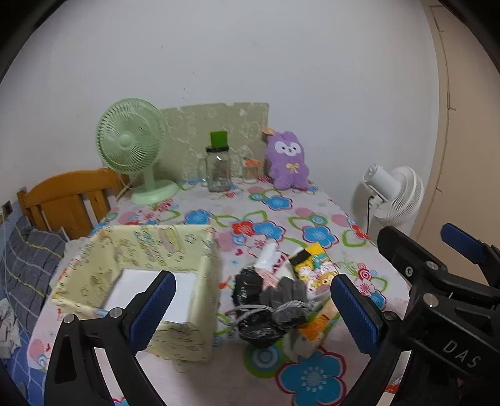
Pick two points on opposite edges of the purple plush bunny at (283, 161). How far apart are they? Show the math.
True size ~ 11.7 cm
Edge pixels: (270, 164), (304, 158)
Size in pixels = sqrt((304 - 270)**2 + (164 - 158)**2) = 35 px
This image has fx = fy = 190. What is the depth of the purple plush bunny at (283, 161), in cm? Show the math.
Depth = focal length * true size / size in pixels = 190 * 11.7 / 35 = 63.5 cm
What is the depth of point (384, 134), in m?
0.702
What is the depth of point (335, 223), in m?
0.445
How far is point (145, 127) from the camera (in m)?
0.398
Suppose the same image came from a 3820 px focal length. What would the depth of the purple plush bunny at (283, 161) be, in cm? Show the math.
Depth = focal length * true size / size in pixels = 3820 * 11.7 / 35 = 1277.0 cm
